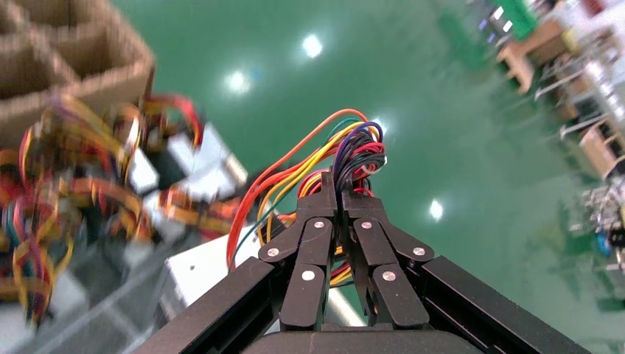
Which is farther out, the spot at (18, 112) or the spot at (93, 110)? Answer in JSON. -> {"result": "spot at (93, 110)"}
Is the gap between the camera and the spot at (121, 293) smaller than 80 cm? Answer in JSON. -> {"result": true}
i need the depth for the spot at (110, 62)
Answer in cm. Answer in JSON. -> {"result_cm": 52.9}
